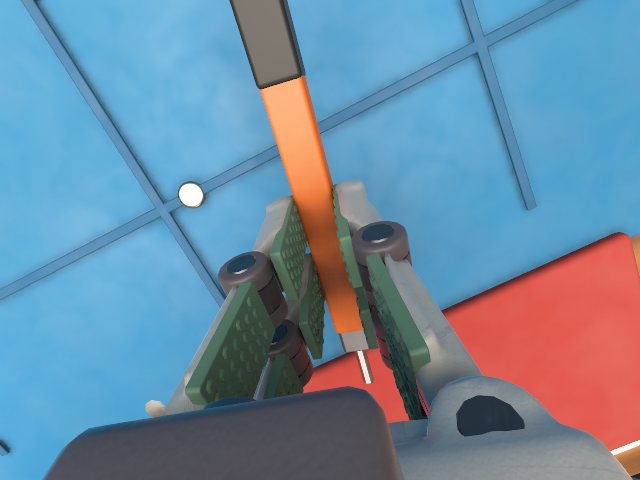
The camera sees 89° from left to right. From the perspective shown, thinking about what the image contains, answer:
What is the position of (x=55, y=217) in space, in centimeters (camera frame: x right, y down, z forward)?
(-15.7, -1.3, 19.5)

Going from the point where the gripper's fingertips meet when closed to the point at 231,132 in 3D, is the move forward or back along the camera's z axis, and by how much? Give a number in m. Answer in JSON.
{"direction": "forward", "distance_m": 0.050}

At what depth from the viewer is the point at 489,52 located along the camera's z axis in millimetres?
179

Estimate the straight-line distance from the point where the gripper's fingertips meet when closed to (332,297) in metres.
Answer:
0.026

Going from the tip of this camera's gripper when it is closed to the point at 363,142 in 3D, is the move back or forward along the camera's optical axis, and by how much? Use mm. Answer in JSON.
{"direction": "forward", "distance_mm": 54}

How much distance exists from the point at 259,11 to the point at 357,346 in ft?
0.484

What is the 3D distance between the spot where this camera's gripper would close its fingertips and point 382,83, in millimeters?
110

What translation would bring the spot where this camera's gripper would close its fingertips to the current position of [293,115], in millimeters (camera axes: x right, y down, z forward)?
(-13, -54, -17)

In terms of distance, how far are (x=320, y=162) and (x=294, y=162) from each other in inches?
0.40

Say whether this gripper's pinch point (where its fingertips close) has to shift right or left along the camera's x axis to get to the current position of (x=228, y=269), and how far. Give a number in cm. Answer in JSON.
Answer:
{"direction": "left", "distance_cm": 3.1}

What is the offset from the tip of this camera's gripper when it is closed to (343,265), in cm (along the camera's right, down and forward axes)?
(0.7, 0.3, 0.9)

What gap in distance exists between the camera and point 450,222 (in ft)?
0.671

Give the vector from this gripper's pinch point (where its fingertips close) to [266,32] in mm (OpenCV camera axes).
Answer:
(-21, -76, -28)

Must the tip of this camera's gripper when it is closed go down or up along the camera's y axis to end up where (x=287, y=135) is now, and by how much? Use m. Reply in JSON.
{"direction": "up", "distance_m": 0.047}

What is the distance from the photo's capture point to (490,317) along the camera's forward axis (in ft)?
0.704

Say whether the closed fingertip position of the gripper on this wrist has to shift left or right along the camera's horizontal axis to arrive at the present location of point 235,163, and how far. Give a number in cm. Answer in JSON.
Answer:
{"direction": "left", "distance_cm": 5.3}

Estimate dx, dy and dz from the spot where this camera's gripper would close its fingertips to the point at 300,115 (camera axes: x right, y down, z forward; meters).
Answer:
(-0.011, -0.053, -0.017)

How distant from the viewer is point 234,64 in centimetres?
17.6

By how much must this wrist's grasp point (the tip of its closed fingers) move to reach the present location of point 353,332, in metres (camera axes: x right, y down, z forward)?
(0.013, 0.038, 0.028)
